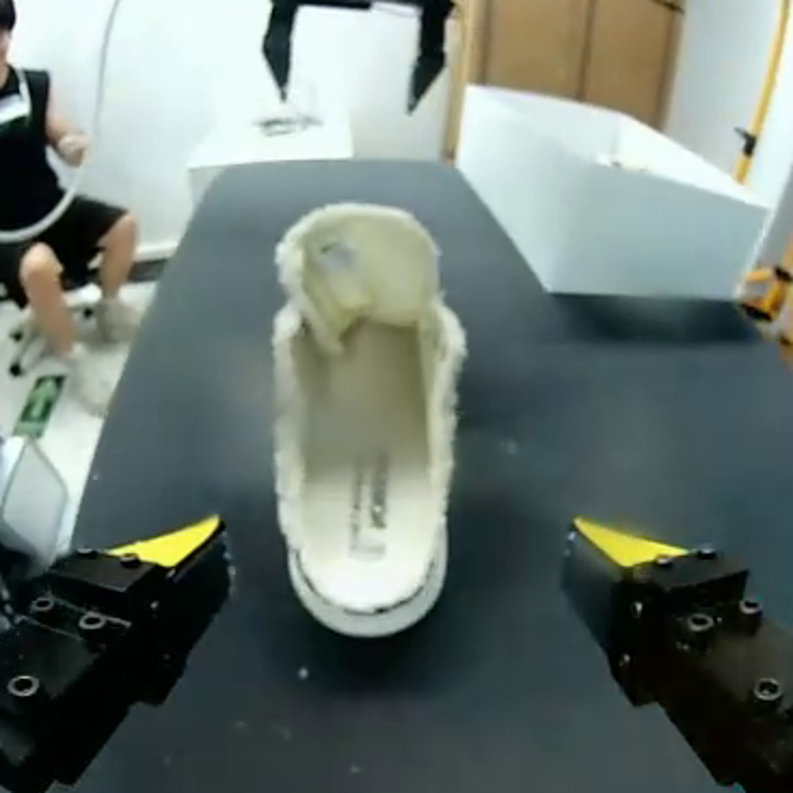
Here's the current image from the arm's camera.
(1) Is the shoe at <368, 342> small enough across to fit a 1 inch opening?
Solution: No.
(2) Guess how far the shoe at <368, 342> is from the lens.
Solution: 11.5 inches.
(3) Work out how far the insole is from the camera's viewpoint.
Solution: 9.3 inches.
